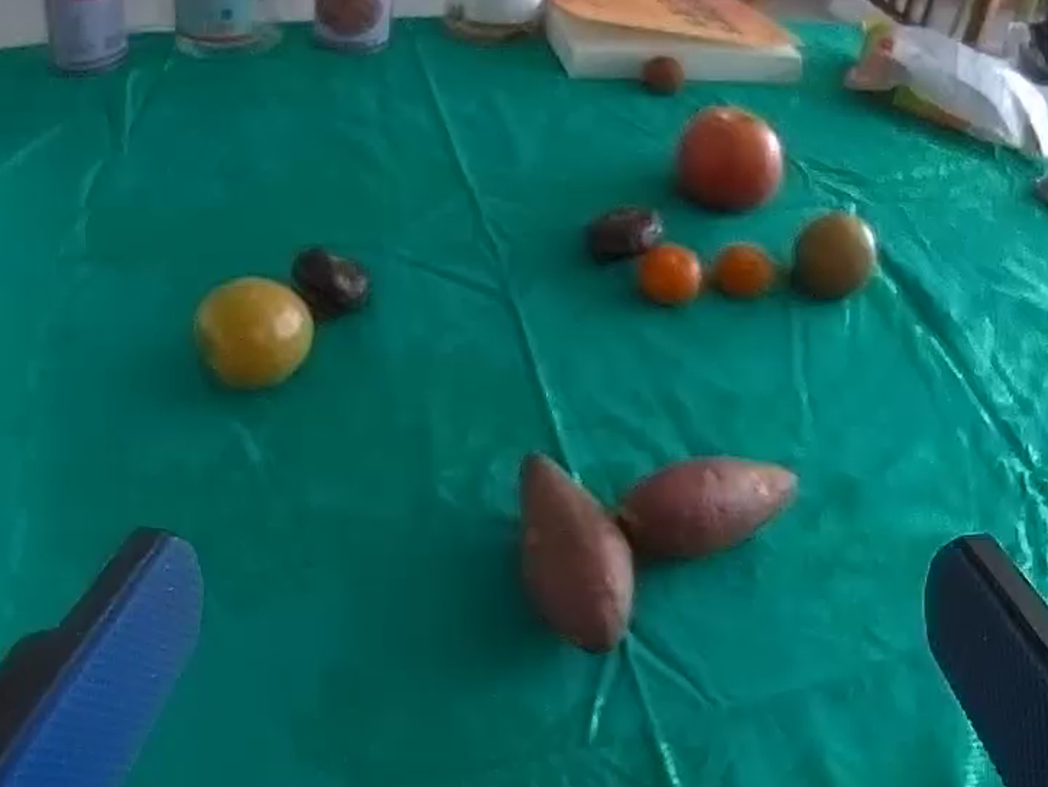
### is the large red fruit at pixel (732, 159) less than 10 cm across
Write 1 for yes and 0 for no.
1

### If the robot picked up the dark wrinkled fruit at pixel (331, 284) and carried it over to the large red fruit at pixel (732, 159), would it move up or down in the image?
up

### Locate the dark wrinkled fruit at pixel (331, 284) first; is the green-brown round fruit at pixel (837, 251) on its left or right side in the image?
right

